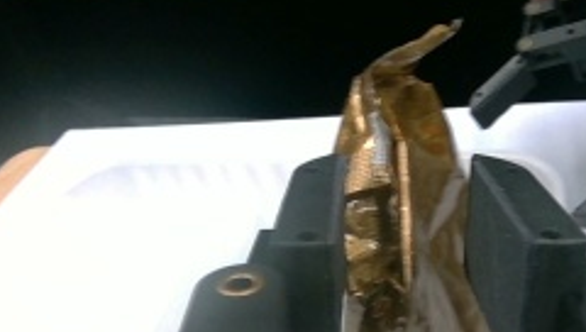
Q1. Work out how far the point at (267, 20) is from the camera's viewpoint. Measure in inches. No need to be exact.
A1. Approximately 45 in.

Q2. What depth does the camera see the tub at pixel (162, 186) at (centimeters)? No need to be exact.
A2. Estimated at 44 cm.

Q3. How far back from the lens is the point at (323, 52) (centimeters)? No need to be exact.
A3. That's 113 cm.

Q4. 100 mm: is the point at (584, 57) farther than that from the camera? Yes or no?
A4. yes

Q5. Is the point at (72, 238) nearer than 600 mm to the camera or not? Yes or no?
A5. yes

